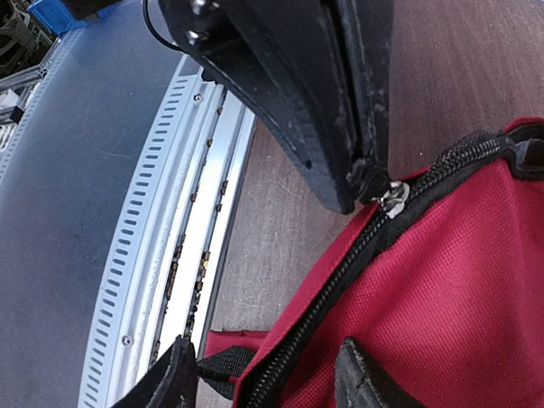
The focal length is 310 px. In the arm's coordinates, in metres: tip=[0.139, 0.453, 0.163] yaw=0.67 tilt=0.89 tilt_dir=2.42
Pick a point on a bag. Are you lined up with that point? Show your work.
Bag: pixel (419, 312)
Spot straight below the gripper: (264, 353)
Gap right in the picture ≈ 0.052 m
Gap up in the picture ≈ 0.008 m
Picture right, in the arm's axes = (cos(yaw), sin(yaw)) = (cos(0.67), sin(0.67)) = (0.784, 0.621)
Picture up, in the arm's axes = (-sin(yaw), cos(yaw)) = (-0.621, 0.784)
Move = gap right × picture right + gap up × picture up = 0.052 × (0.784, 0.621) + 0.008 × (-0.621, 0.784) = (0.036, 0.039) m
New position = tip + move = (0.139, 0.453) + (0.036, 0.039) = (0.175, 0.492) m
Length of the move = √(0.036² + 0.039²) = 0.053 m
Lined up (within 0.02 m)? 0.053 ≥ 0.02, so no
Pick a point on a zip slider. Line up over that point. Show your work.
Zip slider: pixel (392, 202)
Spot straight below the gripper: (264, 353)
Gap right in the picture ≈ 0.043 m
Gap up in the picture ≈ 0.040 m
Picture right, in the arm's axes = (cos(yaw), sin(yaw)) = (cos(0.67), sin(0.67)) = (0.784, 0.621)
Picture up, in the arm's axes = (-sin(yaw), cos(yaw)) = (-0.621, 0.784)
Move = gap right × picture right + gap up × picture up = 0.043 × (0.784, 0.621) + 0.040 × (-0.621, 0.784) = (0.009, 0.058) m
New position = tip + move = (0.139, 0.453) + (0.009, 0.058) = (0.148, 0.511) m
Length of the move = √(0.009² + 0.058²) = 0.059 m
Lined up before moving (within 0.02 m)? 0.059 ≥ 0.02, so no
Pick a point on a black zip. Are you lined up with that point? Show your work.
Black zip: pixel (266, 380)
Spot straight below the gripper: (264, 353)
Gap right in the picture ≈ 0.003 m
Gap up in the picture ≈ -0.009 m
Picture right, in the arm's axes = (cos(yaw), sin(yaw)) = (cos(0.67), sin(0.67)) = (0.784, 0.621)
Picture up, in the arm's axes = (-sin(yaw), cos(yaw)) = (-0.621, 0.784)
Move = gap right × picture right + gap up × picture up = 0.003 × (0.784, 0.621) + (-0.009) × (-0.621, 0.784) = (0.008, -0.005) m
New position = tip + move = (0.139, 0.453) + (0.008, -0.005) = (0.147, 0.448) m
Length of the move = √(0.008² + (-0.005)²) = 0.009 m
Lined up (within 0.02 m)? 0.009 < 0.02, so yes
